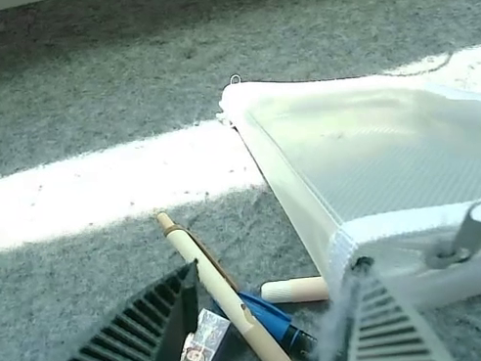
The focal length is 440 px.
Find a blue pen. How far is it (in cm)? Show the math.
Pixel: (296, 342)
Edges: (240, 292), (314, 357)
Apparent size = √((314 − 240)² + (357 − 292)²) = 98 px
True size ≈ 4.9 cm
Depth = focal length × true size ÷ apparent size = 440 × 4.9 ÷ 98 = 22.0 cm
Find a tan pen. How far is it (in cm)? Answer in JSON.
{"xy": [273, 356], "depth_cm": 20.7}
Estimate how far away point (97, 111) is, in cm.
33.7
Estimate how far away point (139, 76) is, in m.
0.357
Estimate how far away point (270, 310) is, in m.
0.230
